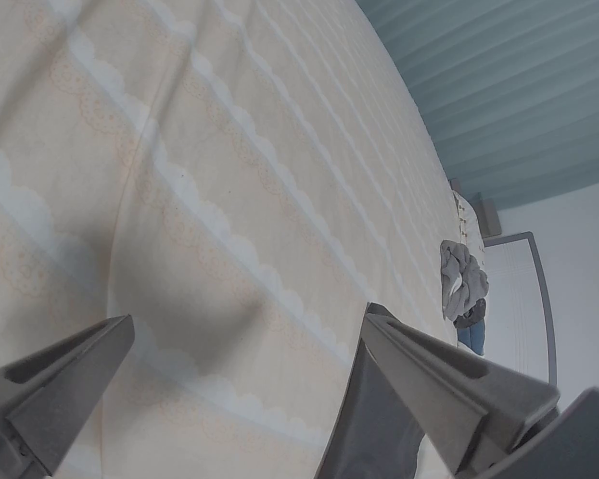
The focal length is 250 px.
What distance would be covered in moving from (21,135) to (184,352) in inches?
5.16

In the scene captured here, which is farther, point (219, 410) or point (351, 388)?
point (351, 388)

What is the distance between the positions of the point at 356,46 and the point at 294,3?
265mm

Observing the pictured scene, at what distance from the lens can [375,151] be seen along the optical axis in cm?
38.4

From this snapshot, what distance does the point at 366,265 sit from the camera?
0.949 ft

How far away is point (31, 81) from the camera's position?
0.188 ft

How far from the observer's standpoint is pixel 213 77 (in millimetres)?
149

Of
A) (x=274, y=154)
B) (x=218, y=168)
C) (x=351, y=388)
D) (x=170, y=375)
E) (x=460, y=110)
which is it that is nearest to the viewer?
(x=170, y=375)

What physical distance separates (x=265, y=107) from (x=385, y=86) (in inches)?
22.55

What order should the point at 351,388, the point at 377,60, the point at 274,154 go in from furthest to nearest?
the point at 377,60, the point at 351,388, the point at 274,154

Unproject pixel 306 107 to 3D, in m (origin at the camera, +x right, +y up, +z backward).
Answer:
(0.012, 0.139, -0.243)

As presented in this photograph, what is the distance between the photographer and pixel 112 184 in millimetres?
94

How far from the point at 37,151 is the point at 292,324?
7.32 inches

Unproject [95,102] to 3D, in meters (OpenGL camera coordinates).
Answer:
(-0.101, 0.067, -0.086)

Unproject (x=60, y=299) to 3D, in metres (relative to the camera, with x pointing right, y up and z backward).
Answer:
(-0.095, -0.029, -0.073)

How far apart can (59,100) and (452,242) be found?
0.849 meters

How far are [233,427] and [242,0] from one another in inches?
14.45

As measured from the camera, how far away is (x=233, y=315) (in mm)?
143

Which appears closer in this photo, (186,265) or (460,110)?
(186,265)

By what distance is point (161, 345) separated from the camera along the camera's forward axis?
10.7 centimetres

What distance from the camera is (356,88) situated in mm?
387

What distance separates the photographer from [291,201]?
19.9 cm
